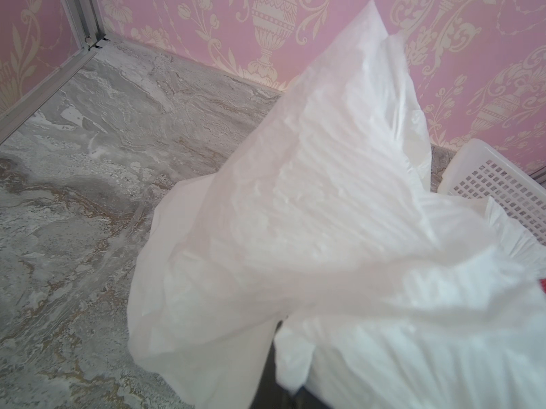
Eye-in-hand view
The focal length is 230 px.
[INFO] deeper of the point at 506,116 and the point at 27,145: point at 506,116
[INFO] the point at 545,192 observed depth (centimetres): 37
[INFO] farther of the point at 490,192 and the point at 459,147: point at 459,147
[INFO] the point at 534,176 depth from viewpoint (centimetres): 65
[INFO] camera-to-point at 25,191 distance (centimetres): 26
